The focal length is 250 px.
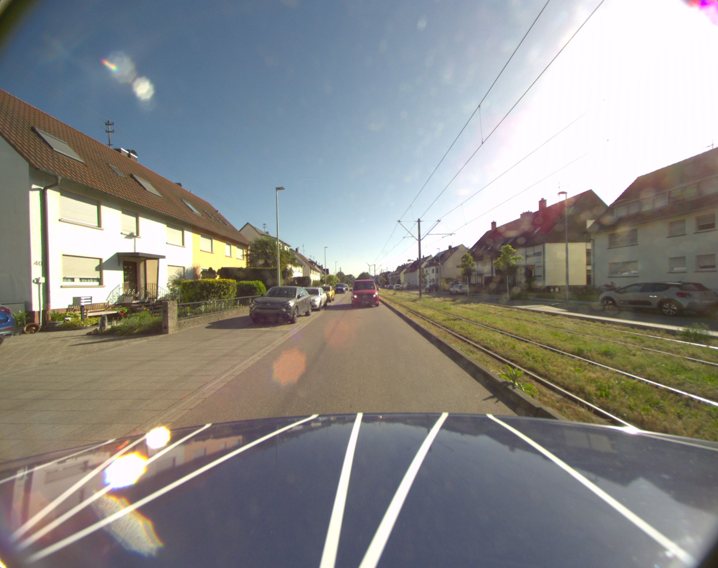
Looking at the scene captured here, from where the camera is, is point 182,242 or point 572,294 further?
point 572,294

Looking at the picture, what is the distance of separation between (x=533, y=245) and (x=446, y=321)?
97.5 ft

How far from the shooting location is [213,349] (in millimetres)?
6747

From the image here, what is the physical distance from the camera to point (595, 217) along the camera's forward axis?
30559mm

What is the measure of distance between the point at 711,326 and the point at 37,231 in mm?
25218

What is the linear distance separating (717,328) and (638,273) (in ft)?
52.5

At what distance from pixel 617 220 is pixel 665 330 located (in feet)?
66.7

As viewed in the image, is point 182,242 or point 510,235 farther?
point 510,235

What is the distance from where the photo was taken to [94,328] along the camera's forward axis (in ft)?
32.7

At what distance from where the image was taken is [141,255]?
12710 millimetres

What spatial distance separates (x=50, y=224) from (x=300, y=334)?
11.0m

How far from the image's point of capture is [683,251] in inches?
702

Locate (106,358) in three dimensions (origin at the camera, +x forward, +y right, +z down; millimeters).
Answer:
(6008, -6047, 1705)

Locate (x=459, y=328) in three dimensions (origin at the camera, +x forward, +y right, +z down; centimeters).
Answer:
(910, 359, 151)

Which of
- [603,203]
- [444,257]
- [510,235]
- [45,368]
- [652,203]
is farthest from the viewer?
[444,257]

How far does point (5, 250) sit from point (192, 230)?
9.44 m

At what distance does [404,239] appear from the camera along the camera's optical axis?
21.9 metres

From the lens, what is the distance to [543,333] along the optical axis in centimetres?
806

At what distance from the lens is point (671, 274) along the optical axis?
1845 centimetres

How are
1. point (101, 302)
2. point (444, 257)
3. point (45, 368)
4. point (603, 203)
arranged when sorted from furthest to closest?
point (444, 257)
point (603, 203)
point (101, 302)
point (45, 368)

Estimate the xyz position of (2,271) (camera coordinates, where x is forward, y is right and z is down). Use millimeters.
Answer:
(9305, -13229, -563)

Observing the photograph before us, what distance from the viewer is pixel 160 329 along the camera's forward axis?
8.18 meters

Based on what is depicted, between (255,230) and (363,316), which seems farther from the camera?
(255,230)
